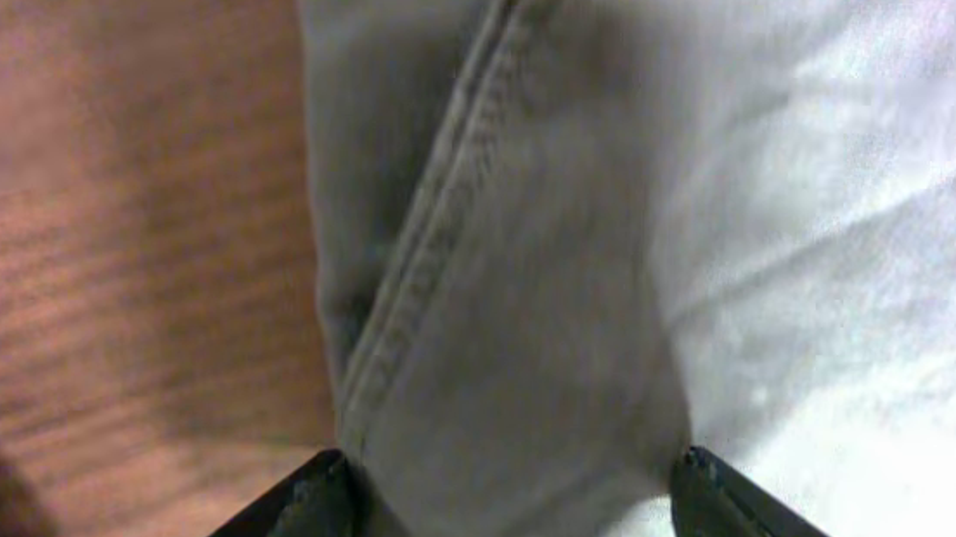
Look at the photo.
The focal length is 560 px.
Using the gripper's own axes, the move from the fingertips to the shorts near (529, 314) is 0.3 centimeters right, 2.2 centimeters up and 1.9 centimeters forward.
